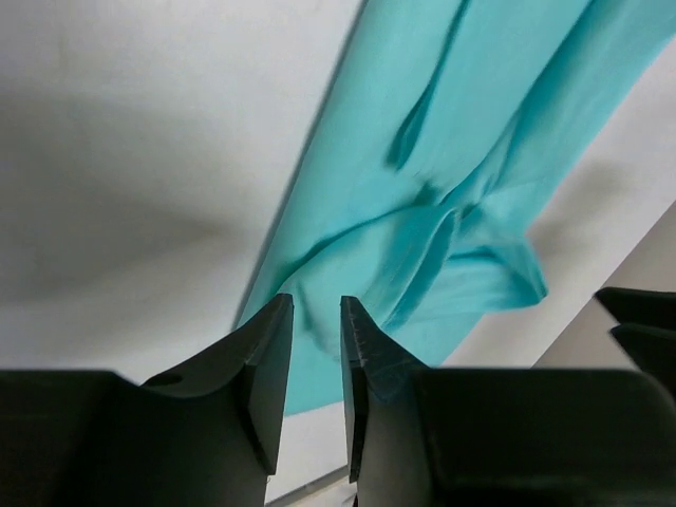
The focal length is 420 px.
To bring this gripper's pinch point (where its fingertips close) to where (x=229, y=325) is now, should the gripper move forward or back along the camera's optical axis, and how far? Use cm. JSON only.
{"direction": "forward", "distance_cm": 6.0}

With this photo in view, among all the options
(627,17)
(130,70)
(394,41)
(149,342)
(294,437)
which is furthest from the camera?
(294,437)

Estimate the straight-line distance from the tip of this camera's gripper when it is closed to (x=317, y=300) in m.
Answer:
0.06

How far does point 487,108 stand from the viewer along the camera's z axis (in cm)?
20.9

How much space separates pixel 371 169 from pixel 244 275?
7.6cm

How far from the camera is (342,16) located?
0.14m

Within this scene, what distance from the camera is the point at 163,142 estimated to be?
13.3 centimetres

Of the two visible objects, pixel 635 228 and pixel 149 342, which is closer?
pixel 149 342

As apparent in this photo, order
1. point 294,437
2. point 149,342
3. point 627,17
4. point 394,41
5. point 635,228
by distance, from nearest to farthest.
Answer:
1. point 394,41
2. point 149,342
3. point 627,17
4. point 294,437
5. point 635,228

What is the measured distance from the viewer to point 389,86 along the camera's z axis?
0.16 m

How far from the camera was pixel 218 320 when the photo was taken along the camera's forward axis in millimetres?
203

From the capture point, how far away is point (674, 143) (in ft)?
1.33

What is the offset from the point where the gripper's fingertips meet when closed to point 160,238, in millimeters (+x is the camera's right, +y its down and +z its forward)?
(-58, -24, 6)

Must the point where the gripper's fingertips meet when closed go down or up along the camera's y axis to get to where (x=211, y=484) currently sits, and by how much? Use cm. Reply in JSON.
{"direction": "down", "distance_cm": 2.0}

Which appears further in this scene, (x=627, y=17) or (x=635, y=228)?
(x=635, y=228)

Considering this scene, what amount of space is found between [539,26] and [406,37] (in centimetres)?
8.3

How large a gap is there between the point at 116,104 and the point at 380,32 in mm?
93

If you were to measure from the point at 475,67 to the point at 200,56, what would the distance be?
0.12 metres

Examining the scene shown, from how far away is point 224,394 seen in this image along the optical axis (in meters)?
0.07

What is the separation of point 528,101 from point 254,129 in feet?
0.54

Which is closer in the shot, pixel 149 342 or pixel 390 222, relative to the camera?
pixel 149 342

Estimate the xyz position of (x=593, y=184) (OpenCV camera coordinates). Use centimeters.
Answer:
(22.7, -6.3, 35.4)

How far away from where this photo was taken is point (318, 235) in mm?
196

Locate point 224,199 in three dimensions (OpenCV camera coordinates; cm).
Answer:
(-4.1, -2.3, 16.0)

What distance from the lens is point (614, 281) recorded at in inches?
26.94

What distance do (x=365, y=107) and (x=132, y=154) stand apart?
0.289ft

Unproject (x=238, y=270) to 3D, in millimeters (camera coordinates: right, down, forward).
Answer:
(-42, 6, 189)
